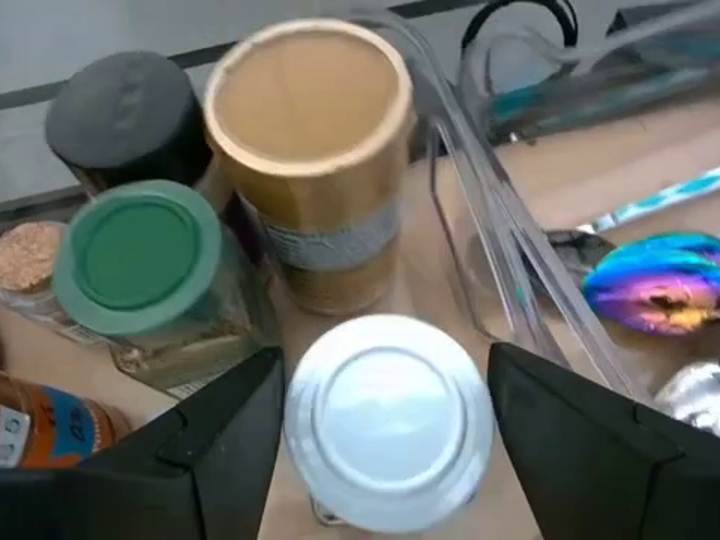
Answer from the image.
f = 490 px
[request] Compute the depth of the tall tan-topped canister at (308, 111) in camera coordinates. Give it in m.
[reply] The tall tan-topped canister at (308, 111) sits about 0.132m away.
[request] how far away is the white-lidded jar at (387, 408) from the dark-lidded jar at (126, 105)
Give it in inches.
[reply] Approximately 4.3in.
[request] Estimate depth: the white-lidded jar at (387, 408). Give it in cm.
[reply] Roughly 10.0cm.
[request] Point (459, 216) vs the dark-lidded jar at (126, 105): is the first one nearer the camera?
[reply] no
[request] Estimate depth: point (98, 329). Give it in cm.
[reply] Depth: 11.4cm.
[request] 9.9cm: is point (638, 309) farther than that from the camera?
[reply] yes
